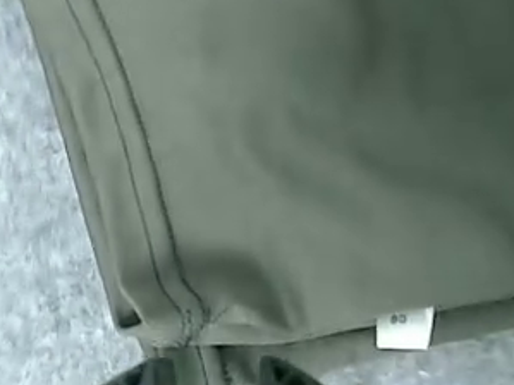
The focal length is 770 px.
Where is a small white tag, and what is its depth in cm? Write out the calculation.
Location: (404, 329)
Endpoints: (375, 329), (432, 329)
Size in the image = 432 − 375 = 57 px
Actual size ≈ 1.7 cm
Depth = focal length × actual size ÷ size in the image = 770 × 1.7 ÷ 57 = 23.0 cm
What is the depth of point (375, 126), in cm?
23.1
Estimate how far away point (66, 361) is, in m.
0.250
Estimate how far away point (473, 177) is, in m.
0.229
